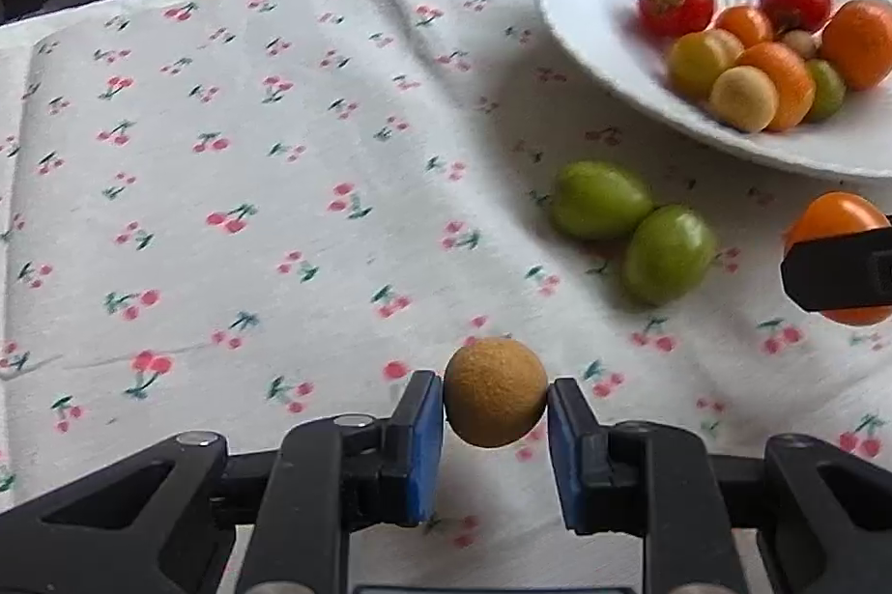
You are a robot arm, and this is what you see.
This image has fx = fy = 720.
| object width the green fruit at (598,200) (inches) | 1.4 |
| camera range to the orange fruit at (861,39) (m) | 0.285 |
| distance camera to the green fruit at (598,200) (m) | 0.237 |
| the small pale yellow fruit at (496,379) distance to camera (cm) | 14.9 |
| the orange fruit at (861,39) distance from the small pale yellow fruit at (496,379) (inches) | 9.6 |
